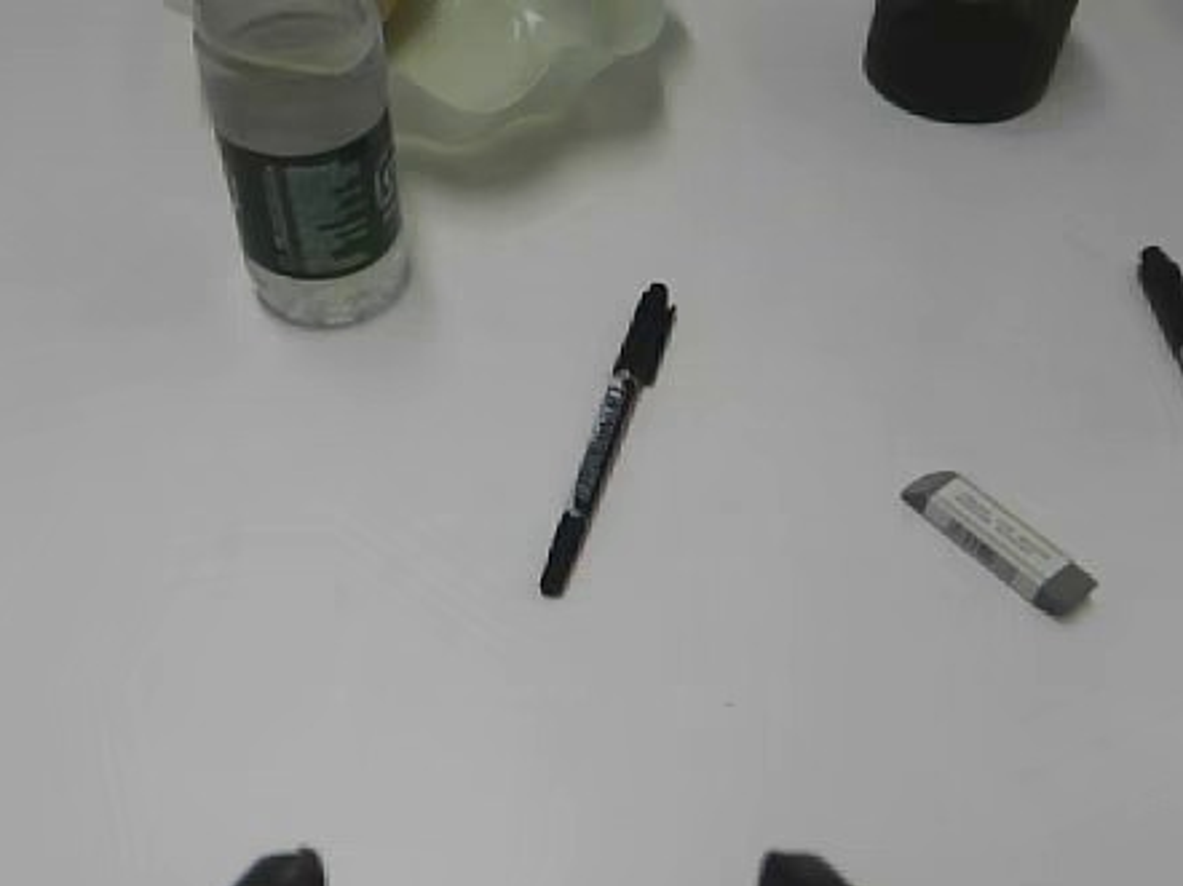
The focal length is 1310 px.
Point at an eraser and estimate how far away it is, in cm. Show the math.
Position in the image: (999, 542)
Edge pixels: (922, 477), (1082, 607)
Apparent size = √((1082 − 922)² + (607 − 477)²) = 206 px
Real size ≈ 6.4 cm
Distance from the camera = focal length × real size / apparent size = 1310 × 6.4 / 206 = 40.7 cm
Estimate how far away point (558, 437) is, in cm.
45.6
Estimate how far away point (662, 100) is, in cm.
56.4
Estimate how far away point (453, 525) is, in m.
0.435
